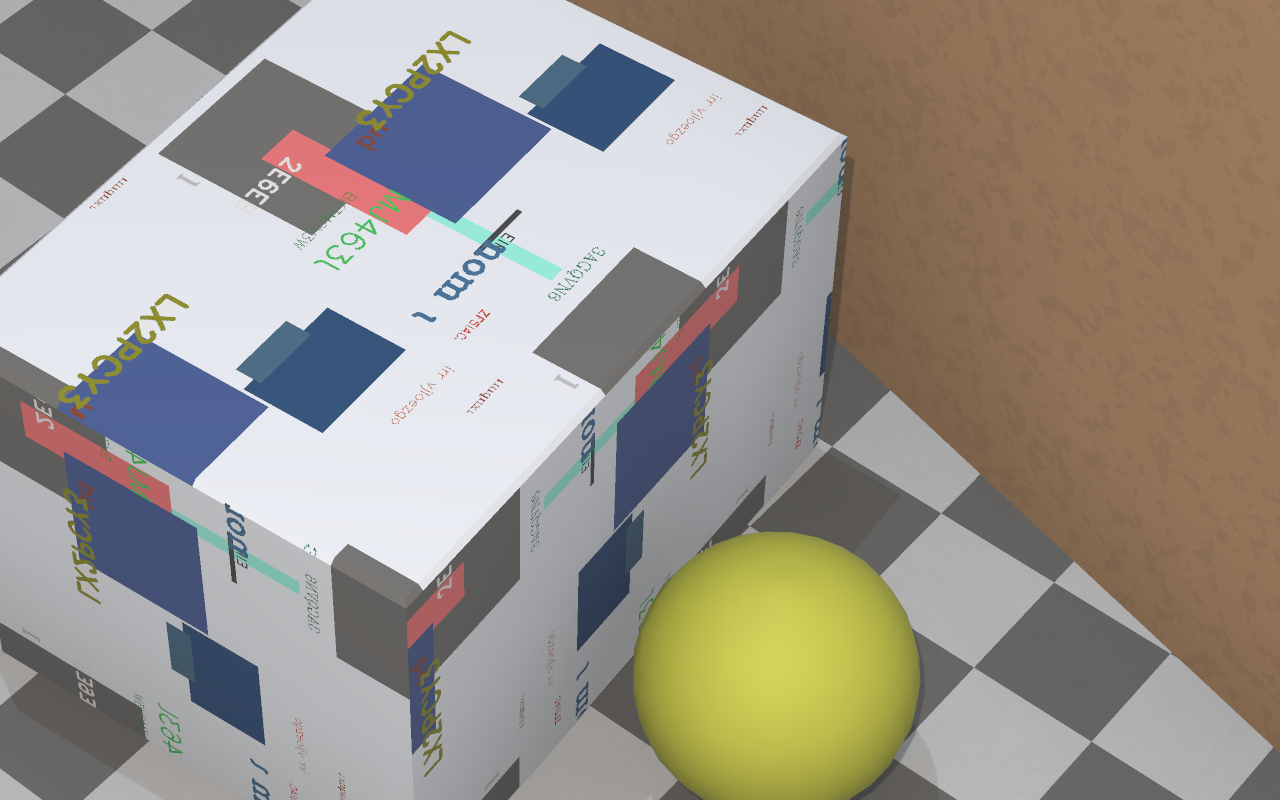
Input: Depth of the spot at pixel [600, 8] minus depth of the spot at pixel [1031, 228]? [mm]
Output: 74
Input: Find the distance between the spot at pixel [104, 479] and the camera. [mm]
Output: 459
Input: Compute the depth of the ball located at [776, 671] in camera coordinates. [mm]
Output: 467
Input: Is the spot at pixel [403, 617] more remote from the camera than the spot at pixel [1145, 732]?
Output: No.
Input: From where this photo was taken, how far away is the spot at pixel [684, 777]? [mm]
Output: 480
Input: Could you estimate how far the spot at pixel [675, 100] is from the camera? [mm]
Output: 494
